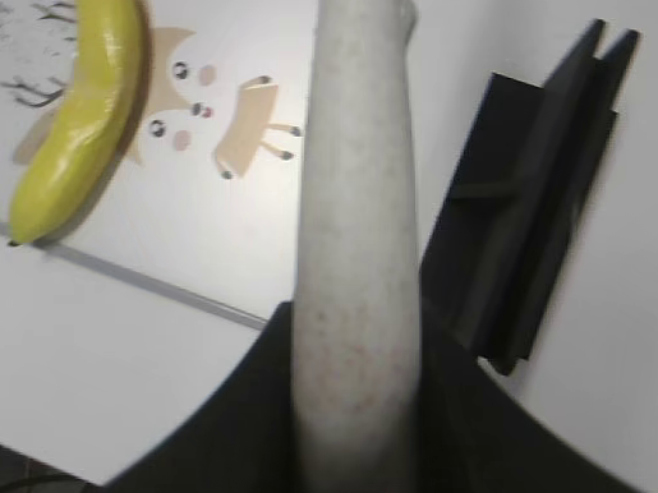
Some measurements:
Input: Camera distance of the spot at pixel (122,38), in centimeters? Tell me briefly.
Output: Approximately 37.1cm.
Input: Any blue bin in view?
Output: No
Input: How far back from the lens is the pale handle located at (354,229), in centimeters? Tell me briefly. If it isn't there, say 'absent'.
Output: 9.1cm.
